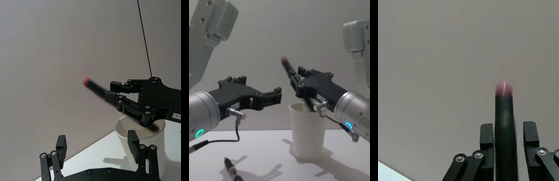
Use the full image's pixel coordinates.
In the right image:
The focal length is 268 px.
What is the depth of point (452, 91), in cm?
38.2
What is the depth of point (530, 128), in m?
0.15
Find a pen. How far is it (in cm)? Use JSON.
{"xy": [505, 121], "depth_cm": 15.4}
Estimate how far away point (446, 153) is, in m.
0.39
